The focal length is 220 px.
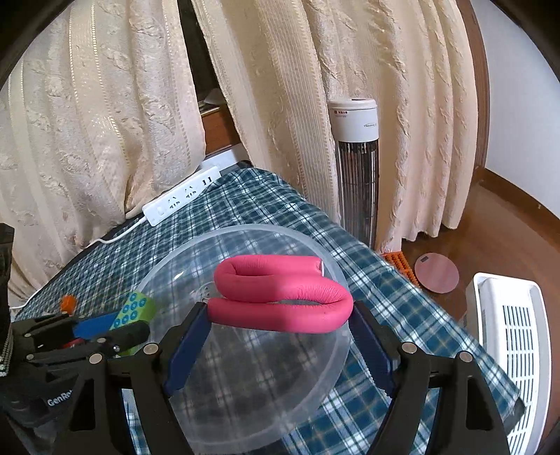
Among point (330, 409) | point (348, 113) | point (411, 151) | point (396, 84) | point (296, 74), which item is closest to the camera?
point (330, 409)

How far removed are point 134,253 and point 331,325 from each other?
378 millimetres

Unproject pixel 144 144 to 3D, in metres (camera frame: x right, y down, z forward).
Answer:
(-0.320, -0.236, 0.388)

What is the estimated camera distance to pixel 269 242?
255 millimetres

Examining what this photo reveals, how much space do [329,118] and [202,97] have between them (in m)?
0.336

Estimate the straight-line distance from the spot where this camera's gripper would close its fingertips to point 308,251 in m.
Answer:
0.079

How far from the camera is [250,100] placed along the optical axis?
422 millimetres

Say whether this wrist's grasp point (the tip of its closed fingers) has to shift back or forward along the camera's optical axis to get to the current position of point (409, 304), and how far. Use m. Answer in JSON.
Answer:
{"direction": "forward", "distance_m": 0.026}

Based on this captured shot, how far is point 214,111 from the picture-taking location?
428mm

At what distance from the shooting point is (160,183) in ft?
1.170

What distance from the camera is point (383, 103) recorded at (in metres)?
0.520

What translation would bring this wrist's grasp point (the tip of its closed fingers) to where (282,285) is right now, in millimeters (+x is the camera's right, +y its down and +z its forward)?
(0, -16, -20)

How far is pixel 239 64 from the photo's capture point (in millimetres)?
358

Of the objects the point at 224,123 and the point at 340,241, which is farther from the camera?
the point at 224,123

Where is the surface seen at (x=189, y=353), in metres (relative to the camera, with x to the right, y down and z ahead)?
(-0.038, 0.045, 0.076)

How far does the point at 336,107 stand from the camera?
391 mm

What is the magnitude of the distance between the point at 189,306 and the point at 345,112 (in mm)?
465

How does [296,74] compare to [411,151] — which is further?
[411,151]

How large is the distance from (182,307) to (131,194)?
37.3 cm

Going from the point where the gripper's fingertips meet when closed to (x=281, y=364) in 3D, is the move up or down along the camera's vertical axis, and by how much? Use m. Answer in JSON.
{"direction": "down", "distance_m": 0.057}

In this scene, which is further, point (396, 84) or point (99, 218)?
point (396, 84)

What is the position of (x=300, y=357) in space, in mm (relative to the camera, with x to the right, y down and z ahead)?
(15, 87, 152)

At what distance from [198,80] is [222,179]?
0.317 m

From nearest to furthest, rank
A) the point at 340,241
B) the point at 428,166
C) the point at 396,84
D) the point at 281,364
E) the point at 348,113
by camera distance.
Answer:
the point at 281,364
the point at 340,241
the point at 348,113
the point at 396,84
the point at 428,166

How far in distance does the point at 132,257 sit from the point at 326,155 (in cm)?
44.1

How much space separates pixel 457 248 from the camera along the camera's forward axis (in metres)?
0.966

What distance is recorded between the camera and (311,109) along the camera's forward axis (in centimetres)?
36.4
